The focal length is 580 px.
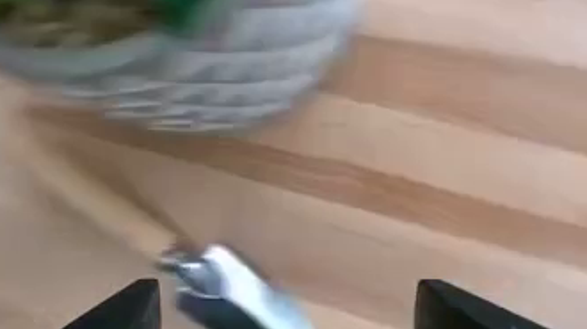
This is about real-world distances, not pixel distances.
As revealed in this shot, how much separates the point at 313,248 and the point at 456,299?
150mm

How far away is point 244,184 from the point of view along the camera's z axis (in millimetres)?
251

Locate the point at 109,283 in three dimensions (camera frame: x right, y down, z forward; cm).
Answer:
(-8.5, 5.5, 25.6)

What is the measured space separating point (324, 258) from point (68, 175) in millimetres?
126

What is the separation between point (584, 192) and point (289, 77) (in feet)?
0.41

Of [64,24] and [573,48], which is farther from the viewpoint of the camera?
[573,48]

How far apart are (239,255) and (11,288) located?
0.12 m

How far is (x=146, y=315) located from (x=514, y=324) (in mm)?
55

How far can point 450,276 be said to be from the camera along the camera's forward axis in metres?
0.23

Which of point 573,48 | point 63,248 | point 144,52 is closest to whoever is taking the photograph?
point 144,52

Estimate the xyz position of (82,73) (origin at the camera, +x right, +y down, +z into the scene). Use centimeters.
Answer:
(-5.1, -2.2, 13.8)

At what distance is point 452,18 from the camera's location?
0.24 meters

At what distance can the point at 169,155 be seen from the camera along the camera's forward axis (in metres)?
0.26

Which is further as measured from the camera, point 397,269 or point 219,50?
point 397,269

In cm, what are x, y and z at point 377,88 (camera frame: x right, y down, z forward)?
(3.4, -3.1, 24.6)

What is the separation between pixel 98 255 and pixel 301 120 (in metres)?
0.11

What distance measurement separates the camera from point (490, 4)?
242 millimetres

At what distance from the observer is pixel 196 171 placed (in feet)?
0.84

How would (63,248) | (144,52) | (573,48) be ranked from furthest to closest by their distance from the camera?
(63,248)
(573,48)
(144,52)

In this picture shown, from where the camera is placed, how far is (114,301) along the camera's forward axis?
90 millimetres

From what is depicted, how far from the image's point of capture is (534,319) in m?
0.23

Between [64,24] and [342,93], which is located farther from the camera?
[342,93]

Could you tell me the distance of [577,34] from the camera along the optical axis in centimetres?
23.6
